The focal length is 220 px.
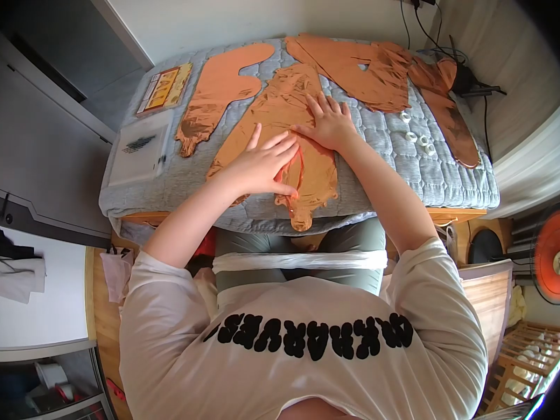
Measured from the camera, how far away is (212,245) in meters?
0.657

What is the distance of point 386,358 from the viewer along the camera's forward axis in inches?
7.28

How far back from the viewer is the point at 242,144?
1.493ft

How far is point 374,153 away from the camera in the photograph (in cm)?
36.1

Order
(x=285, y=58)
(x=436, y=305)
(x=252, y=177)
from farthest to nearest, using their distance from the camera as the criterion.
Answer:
(x=285, y=58)
(x=252, y=177)
(x=436, y=305)

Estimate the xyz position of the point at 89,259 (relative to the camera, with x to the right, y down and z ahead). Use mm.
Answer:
(-1479, 370, 1149)

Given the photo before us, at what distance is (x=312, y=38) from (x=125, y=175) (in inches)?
27.98

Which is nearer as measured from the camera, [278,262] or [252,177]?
[252,177]

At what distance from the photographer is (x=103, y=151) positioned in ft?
3.817

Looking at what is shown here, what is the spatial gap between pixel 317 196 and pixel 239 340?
292mm

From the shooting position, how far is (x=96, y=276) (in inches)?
44.45

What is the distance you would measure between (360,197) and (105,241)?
1646 mm

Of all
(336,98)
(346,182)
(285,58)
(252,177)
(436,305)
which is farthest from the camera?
(285,58)

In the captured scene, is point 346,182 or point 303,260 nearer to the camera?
point 346,182

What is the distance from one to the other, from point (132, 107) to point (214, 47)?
0.362m

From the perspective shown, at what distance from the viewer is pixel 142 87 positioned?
22.07 inches

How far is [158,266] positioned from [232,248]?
1.155 feet

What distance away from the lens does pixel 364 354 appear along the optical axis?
8.09 inches

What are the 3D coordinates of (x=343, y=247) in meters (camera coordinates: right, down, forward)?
(0.189, 0.109, 0.617)

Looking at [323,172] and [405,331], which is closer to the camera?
[405,331]

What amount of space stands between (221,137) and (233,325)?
1.299 ft

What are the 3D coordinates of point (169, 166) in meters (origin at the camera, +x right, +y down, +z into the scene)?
(-0.268, -0.108, 0.466)

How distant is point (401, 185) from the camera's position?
0.322 meters
